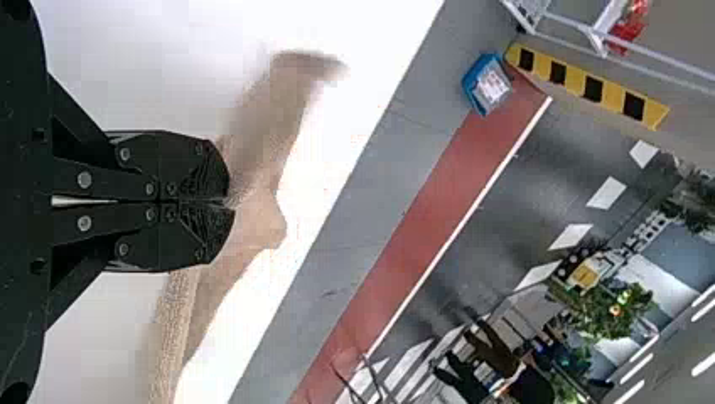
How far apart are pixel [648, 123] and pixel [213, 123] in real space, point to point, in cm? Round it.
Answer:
Roughly 188cm in a straight line.
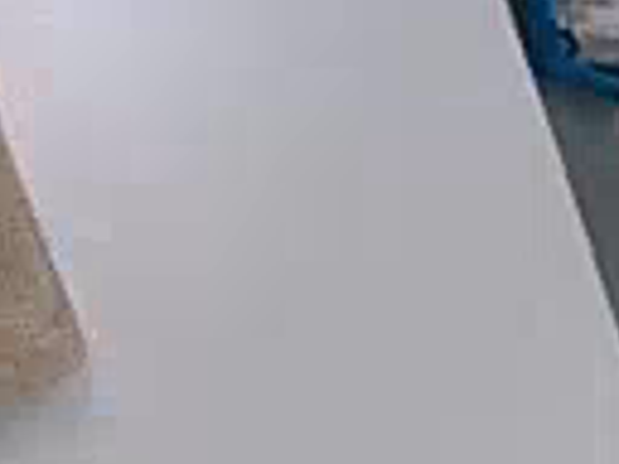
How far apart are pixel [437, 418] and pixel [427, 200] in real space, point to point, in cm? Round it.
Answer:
Roughly 7cm in a straight line.
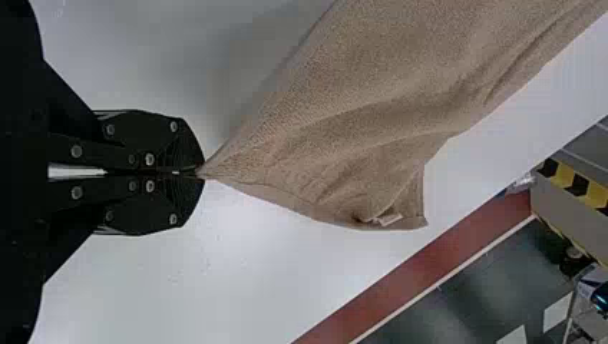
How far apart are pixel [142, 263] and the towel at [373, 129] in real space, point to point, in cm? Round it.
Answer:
Roughly 27cm in a straight line.
